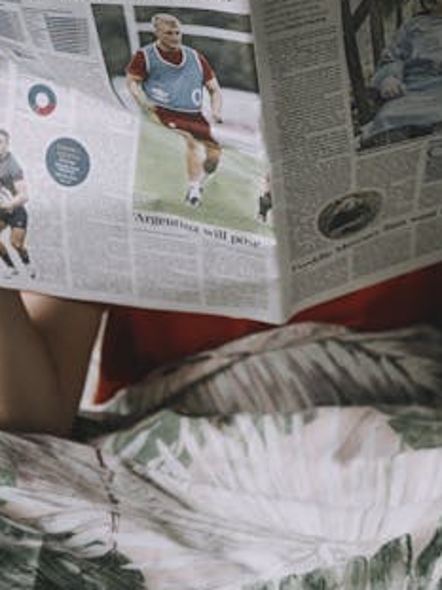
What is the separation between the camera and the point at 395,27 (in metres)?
0.74

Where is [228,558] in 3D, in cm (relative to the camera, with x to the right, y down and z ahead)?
(1, 18, 81)

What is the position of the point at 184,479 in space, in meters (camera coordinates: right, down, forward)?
(-0.03, 0.14, 0.91)

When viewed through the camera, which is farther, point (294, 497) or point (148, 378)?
point (148, 378)

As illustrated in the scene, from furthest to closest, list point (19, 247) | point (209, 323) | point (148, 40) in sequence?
point (209, 323)
point (19, 247)
point (148, 40)

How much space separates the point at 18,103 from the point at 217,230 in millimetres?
165

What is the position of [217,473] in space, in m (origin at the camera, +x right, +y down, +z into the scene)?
(0.00, 0.14, 0.91)

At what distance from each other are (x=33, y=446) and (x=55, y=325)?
0.50 feet

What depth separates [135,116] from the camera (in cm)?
78

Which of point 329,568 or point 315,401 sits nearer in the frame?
point 329,568

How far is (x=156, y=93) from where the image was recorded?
753mm

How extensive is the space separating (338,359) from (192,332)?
14 cm

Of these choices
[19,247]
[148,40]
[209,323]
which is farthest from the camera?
[209,323]

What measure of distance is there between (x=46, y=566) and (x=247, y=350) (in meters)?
0.31

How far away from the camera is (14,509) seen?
31.5 inches

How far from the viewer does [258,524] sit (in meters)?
0.87

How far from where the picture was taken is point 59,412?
1.00 m

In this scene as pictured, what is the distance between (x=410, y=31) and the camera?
750 millimetres

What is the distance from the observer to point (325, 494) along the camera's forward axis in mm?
869

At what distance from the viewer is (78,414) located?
3.51ft

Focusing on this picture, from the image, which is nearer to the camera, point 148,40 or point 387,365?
point 148,40

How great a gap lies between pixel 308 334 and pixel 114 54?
0.35m

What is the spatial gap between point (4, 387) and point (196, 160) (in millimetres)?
287
